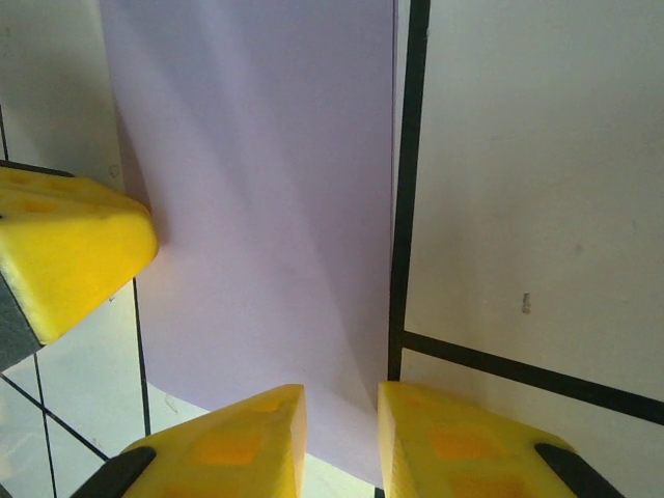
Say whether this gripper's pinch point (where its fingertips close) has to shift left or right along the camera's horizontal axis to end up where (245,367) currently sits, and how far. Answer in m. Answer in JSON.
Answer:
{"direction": "left", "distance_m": 0.027}

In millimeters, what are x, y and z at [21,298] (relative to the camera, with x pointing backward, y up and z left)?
(-98, -11, 75)

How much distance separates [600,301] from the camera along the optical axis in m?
0.067

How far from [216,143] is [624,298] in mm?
97

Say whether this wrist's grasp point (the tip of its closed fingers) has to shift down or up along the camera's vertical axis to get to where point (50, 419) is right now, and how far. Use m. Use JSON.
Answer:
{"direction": "down", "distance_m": 0.055}

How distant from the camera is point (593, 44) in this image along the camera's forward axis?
0.201 ft

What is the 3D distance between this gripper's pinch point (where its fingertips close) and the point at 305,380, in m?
0.016

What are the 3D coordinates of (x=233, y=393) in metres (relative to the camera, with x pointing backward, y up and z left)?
(-0.125, -0.043, 0.030)

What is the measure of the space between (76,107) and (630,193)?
6.61 inches

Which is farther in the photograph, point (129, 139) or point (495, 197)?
point (129, 139)

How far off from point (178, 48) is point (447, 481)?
0.119 metres

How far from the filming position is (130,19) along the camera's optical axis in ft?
0.397

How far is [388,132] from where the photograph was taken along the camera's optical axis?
8.2 centimetres

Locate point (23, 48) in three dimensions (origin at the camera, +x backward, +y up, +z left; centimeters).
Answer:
(-16.1, 8.1, 12.2)

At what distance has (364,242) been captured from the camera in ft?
0.294

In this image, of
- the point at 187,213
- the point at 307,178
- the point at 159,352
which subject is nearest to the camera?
the point at 307,178

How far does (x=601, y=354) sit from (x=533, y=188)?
0.030 metres

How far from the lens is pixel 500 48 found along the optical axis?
68 millimetres

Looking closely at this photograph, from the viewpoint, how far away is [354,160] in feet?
0.288

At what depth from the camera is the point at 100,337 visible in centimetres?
16.8

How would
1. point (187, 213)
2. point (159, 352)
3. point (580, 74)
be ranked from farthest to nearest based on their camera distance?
1. point (159, 352)
2. point (187, 213)
3. point (580, 74)

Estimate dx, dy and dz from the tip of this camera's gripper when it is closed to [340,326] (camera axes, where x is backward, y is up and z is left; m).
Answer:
(-0.004, 0.017, 0.000)

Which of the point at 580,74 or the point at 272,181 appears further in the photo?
the point at 272,181

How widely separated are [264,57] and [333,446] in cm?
9.8

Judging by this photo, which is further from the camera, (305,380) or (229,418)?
(305,380)

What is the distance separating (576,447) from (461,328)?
2.8 cm

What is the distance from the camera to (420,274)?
0.274 feet
